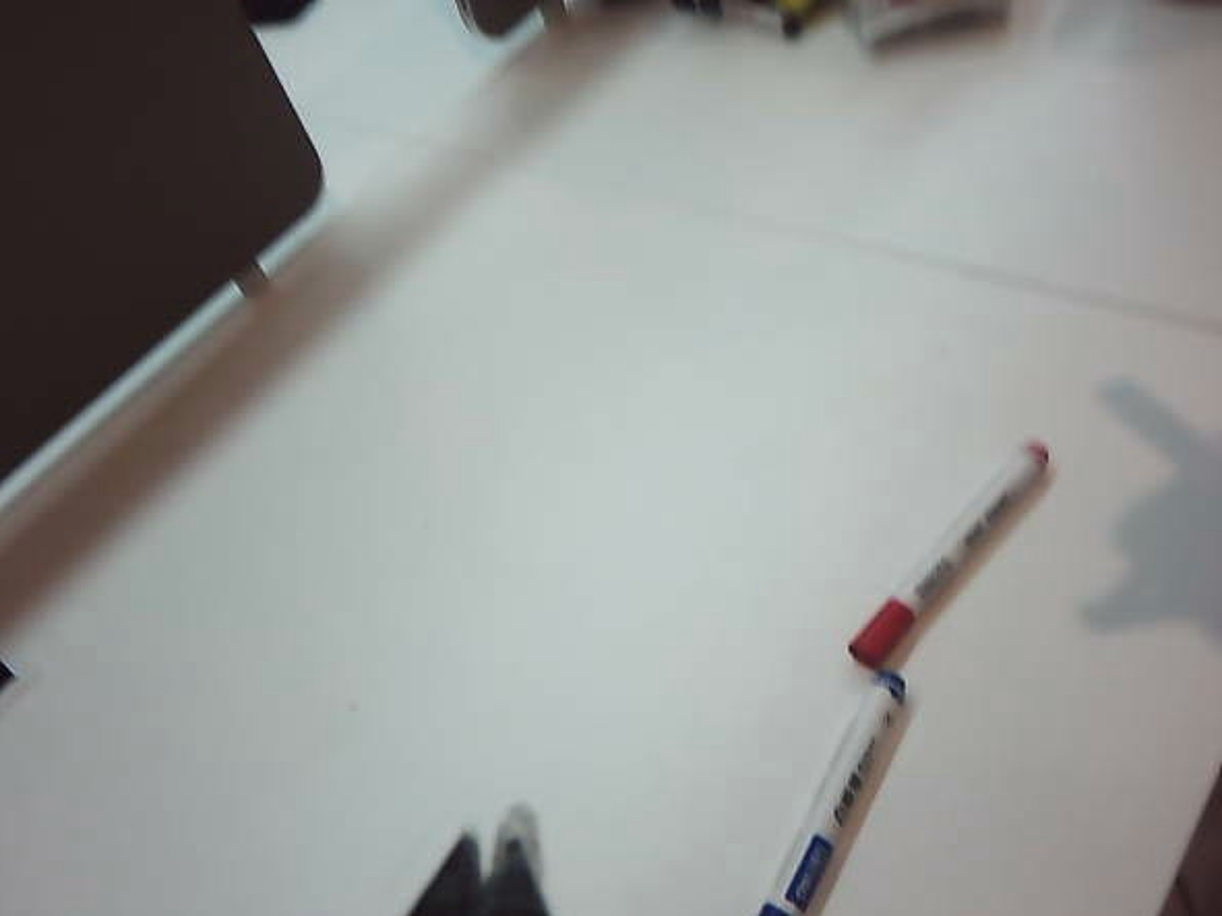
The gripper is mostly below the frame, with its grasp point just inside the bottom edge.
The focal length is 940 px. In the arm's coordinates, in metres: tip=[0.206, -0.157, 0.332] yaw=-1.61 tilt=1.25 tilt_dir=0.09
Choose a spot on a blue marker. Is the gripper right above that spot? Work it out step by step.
Blue marker: pixel (823, 832)
Going straight down, the gripper lands: below the image
Offset right in the image ≈ 0.010 m
Offset up in the image ≈ 0.119 m
Image right, in the arm's axes = (cos(yaw), sin(yaw)) = (cos(-1.61), sin(-1.61)) = (-0.039, -0.999)
Image up, in the arm's axes = (-sin(yaw), cos(yaw)) = (0.999, -0.039)
Move = offset right * image right + offset up * image up = 0.010 * (-0.039, -0.999) + 0.119 * (0.999, -0.039) = (0.118, -0.015) m
Goal = tip + move = (0.206, -0.157) + (0.118, -0.015) = (0.324, -0.172) m
Length of the move = sqrt(0.118^2 + (-0.015)^2) = 0.119 m
Lined up (within 0.02 m)? 0.119 >= 0.02, so no
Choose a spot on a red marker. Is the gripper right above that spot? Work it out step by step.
Red marker: pixel (950, 553)
Going straight down, the gripper lands: below the image
Offset right in the image ≈ 0.088 m
Offset up in the image ≈ 0.246 m
Image right, in the arm's axes = (cos(yaw), sin(yaw)) = (cos(-1.61), sin(-1.61)) = (-0.039, -0.999)
Image up, in the arm's axes = (-sin(yaw), cos(yaw)) = (0.999, -0.039)
Move = offset right * image right + offset up * image up = 0.088 * (-0.039, -0.999) + 0.246 * (0.999, -0.039) = (0.242, -0.098) m
Goal = tip + move = (0.206, -0.157) + (0.242, -0.098) = (0.448, -0.255) m
Length of the move = sqrt(0.242^2 + (-0.098)^2) = 0.261 m
Lined up (within 0.02 m)? 0.261 >= 0.02, so no
